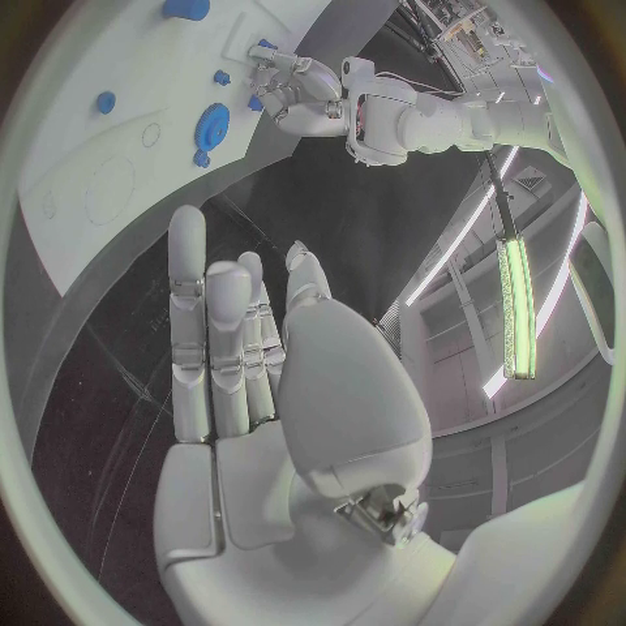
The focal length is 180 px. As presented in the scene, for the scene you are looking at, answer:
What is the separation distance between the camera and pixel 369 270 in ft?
4.085

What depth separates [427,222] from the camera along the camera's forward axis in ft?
3.423

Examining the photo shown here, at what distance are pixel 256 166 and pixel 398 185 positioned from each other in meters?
0.933

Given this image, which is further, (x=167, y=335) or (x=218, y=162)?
(x=167, y=335)

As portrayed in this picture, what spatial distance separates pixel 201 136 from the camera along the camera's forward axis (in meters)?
0.165

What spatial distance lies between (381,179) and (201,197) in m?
1.030

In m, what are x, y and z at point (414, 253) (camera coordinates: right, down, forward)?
(0.815, -0.361, 1.168)

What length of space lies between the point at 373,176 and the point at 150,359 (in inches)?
52.83

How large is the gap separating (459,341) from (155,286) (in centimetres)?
350.1

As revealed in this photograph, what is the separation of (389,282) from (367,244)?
33.9 centimetres

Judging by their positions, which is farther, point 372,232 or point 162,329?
point 372,232

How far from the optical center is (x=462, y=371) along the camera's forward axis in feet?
6.524

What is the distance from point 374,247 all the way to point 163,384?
1.340 metres

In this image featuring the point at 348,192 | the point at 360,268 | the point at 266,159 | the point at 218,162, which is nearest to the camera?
the point at 218,162

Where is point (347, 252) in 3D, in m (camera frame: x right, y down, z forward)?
(0.279, -0.334, 1.168)

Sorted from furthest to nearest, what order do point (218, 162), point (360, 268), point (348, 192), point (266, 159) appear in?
point (360, 268)
point (348, 192)
point (266, 159)
point (218, 162)

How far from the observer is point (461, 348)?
213.8 centimetres

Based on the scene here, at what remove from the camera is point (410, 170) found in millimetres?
866

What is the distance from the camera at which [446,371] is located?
7.189ft

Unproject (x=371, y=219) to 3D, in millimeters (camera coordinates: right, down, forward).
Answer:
(419, -489, 1050)

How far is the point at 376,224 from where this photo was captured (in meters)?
1.067

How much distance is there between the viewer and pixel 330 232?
3.586 feet

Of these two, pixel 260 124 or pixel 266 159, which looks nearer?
pixel 260 124
